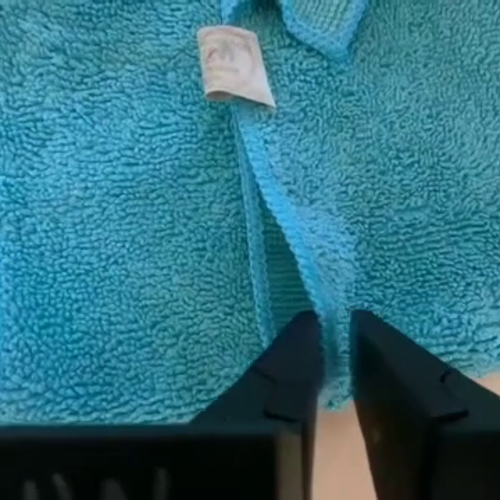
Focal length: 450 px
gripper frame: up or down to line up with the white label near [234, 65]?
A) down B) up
B
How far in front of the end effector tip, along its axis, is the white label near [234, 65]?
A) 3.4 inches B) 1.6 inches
B
